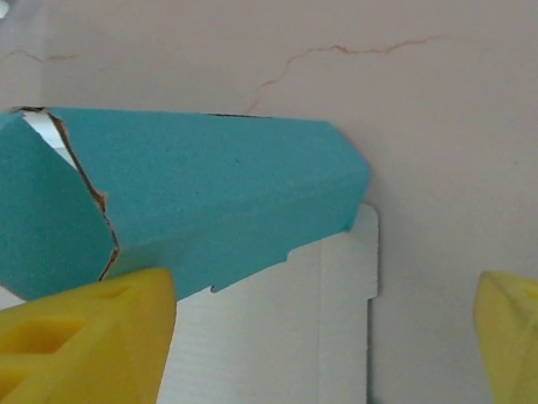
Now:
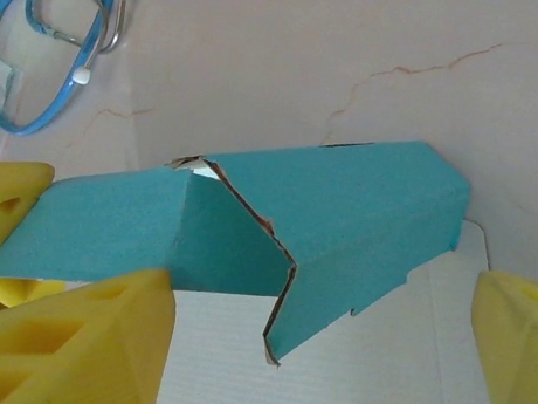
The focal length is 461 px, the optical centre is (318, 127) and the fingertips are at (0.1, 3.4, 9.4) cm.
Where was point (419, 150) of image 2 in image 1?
[322, 130]
